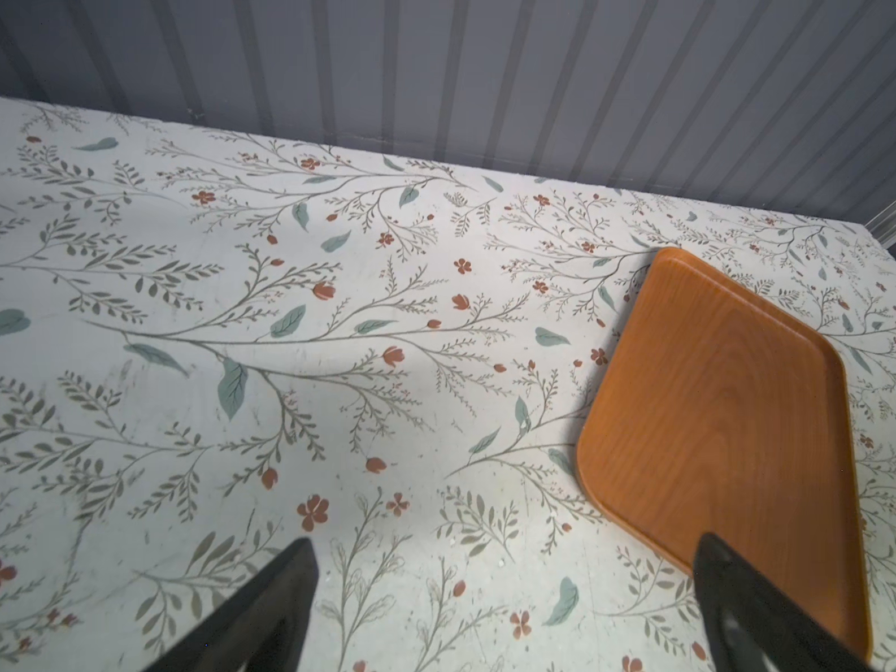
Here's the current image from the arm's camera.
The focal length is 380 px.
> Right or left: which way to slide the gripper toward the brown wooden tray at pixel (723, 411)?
right
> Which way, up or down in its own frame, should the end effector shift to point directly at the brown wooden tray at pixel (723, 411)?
down
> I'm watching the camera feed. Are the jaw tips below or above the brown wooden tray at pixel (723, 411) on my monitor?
below
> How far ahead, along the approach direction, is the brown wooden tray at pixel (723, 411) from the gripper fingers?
20.4 cm
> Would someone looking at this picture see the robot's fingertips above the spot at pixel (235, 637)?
yes
